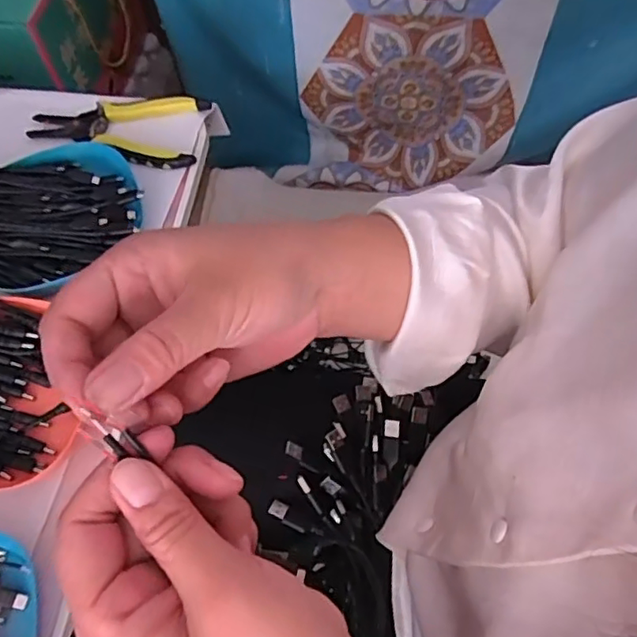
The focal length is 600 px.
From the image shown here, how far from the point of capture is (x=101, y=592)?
195mm

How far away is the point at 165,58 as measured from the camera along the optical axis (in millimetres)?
1096

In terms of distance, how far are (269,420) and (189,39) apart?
61.2cm

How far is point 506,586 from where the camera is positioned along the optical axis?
0.828ft

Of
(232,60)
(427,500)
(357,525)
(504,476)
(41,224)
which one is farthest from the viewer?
(232,60)

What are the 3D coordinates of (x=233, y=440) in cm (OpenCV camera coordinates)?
(-6.5, 9.3, 45.9)

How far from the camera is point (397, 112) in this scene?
2.940 feet

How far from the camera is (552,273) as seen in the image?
0.318 m

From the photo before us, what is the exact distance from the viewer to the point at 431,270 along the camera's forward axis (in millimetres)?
315

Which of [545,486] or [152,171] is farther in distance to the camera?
[152,171]

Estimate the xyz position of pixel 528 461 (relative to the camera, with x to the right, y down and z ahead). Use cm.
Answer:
(9.4, 6.4, 26.8)

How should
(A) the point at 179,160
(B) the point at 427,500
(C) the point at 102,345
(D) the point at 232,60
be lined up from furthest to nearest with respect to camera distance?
(D) the point at 232,60 > (A) the point at 179,160 > (B) the point at 427,500 > (C) the point at 102,345

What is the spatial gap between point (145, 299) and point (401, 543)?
0.201 m

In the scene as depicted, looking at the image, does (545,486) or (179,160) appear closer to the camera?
(545,486)

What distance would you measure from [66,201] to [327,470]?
308 millimetres

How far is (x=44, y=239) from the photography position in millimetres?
481

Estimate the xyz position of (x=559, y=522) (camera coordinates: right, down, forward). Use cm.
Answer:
(9.8, 8.2, 24.3)

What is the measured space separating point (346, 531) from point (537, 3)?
0.627 m

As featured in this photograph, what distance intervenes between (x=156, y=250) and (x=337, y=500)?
11.06 inches

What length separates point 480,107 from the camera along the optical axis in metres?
0.851

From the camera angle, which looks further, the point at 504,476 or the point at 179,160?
the point at 179,160

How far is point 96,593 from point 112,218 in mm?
364

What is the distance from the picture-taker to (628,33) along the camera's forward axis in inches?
28.20
